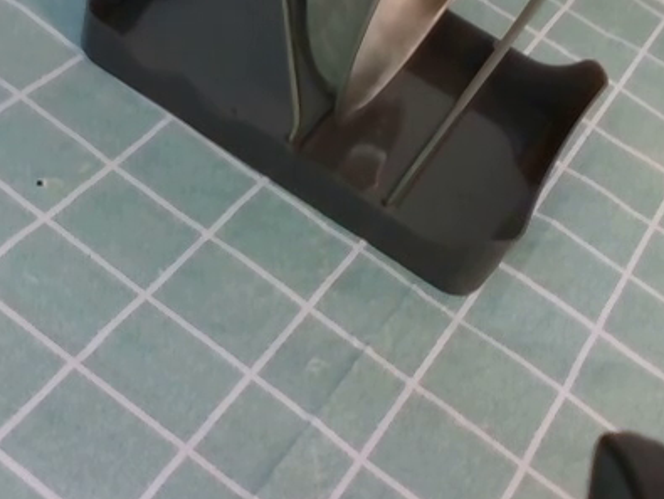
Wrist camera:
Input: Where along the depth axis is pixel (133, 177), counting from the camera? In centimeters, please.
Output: 38.0 cm
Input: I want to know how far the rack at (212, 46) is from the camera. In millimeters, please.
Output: 438 mm
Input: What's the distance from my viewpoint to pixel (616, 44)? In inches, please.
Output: 21.0 in
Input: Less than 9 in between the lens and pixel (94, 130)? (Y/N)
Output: N
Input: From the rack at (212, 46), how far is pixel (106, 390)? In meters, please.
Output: 0.177 m
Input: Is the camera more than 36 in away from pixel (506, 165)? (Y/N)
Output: N
